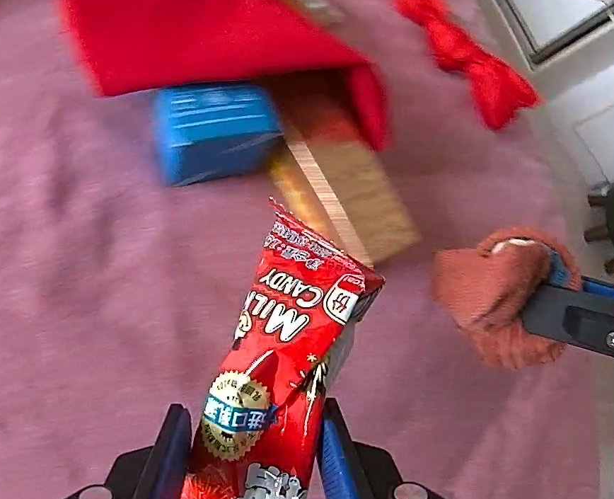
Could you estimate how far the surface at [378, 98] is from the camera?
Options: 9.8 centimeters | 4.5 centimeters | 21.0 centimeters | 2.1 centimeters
21.0 centimeters
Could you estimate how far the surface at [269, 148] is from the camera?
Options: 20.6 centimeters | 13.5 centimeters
20.6 centimeters
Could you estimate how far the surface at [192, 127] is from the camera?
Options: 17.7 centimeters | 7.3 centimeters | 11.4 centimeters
17.7 centimeters
